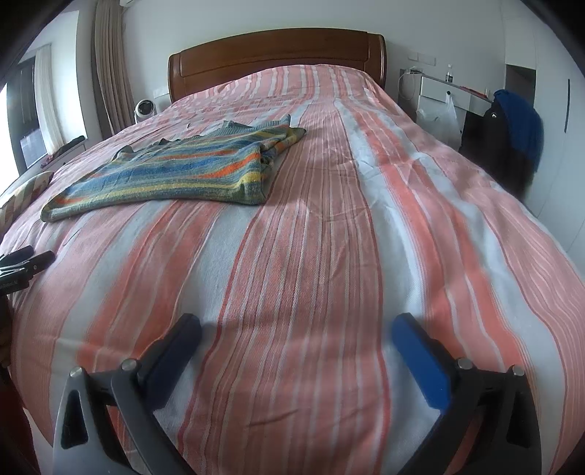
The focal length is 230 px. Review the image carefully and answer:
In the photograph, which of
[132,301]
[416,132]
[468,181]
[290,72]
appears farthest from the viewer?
[290,72]

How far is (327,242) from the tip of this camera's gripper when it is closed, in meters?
0.045

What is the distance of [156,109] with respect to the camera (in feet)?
5.341

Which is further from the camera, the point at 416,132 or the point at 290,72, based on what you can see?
the point at 290,72

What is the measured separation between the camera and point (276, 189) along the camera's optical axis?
185mm

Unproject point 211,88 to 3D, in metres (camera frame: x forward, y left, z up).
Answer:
(1.333, 0.664, 1.276)

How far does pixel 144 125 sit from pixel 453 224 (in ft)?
4.003

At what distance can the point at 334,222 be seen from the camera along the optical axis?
0.149 metres

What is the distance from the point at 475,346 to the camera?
0.246 feet

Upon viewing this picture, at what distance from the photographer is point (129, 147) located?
36.5 cm

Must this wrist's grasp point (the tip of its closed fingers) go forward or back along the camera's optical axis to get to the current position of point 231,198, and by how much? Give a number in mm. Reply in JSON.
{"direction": "forward", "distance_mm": 40}

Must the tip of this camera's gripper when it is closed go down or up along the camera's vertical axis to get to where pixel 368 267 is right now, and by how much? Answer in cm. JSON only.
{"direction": "up", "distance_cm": 2.7}

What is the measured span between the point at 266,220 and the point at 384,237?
0.079 meters

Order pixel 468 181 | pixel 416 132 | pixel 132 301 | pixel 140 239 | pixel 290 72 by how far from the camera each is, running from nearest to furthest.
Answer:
pixel 132 301, pixel 140 239, pixel 468 181, pixel 416 132, pixel 290 72

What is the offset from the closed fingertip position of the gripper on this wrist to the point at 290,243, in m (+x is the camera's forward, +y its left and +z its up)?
(0.005, 0.005, 0.040)

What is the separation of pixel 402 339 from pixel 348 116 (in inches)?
18.17

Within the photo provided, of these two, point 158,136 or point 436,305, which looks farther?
point 158,136

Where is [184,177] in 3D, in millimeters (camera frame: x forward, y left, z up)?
(209, 119, 78)

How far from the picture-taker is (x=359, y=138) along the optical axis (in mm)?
291

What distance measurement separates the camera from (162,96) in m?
1.554

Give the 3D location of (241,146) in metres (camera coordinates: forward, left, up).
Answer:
(0.268, 0.072, 0.137)

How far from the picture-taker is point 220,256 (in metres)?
0.129

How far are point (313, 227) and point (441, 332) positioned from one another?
0.099m

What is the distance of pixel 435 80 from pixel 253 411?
1.729 metres

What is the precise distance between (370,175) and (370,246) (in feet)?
0.346

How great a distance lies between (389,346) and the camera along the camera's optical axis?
0.084m
